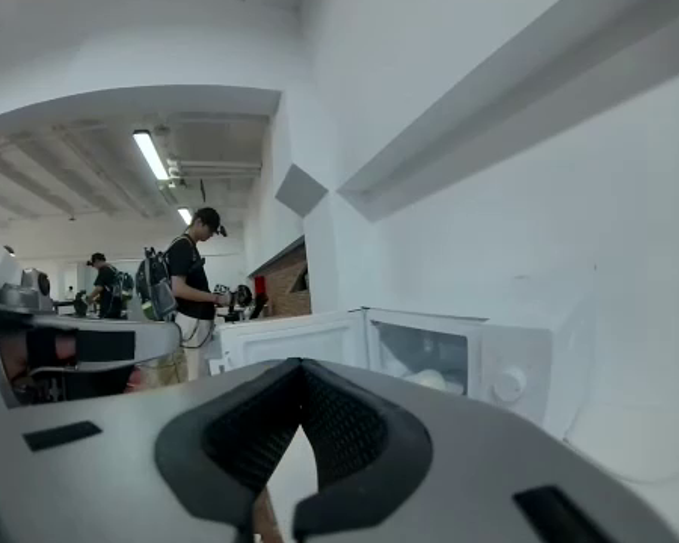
estimated depth of the food seen at (433, 380):
509 millimetres.
the point at (494, 347) depth from viewpoint:
294 millimetres.
the point at (159, 214) depth estimate:
4450 millimetres.
depth at the point at (400, 217):
862 millimetres.
the point at (447, 362)/the point at (507, 302) closer to camera:
The point at (507, 302).
